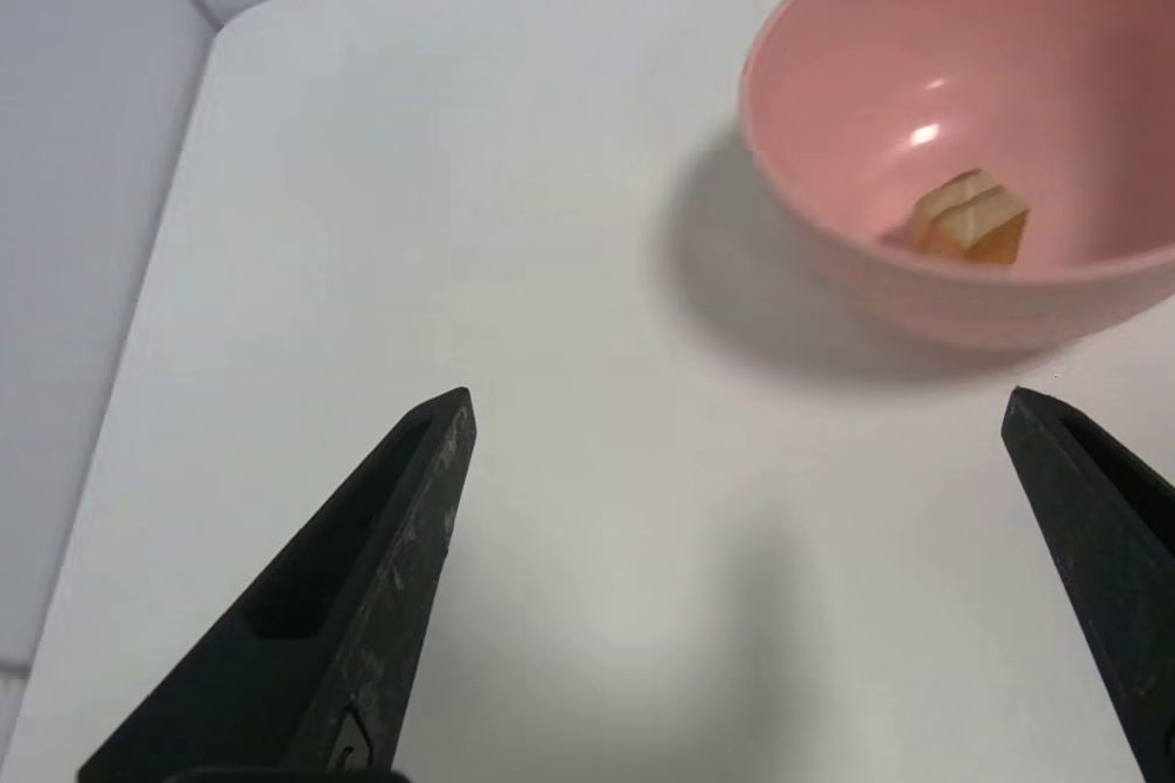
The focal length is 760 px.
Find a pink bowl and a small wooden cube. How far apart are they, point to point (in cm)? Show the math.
Pink bowl: at (1146, 110), depth ≈ 23.8 cm
Small wooden cube: at (967, 222), depth ≈ 23.8 cm
Difference in the image plane ≈ 6.7 cm
Depth difference = 23.8 - 23.8 = 0.0 cm
Straight-line distance = sqrt(difference in the image plane^2 + depth difference^2) = sqrt(6.7^2 + 0.0^2) = 6.7 cm
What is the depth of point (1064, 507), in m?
0.105
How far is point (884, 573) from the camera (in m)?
0.215
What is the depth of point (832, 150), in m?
0.259
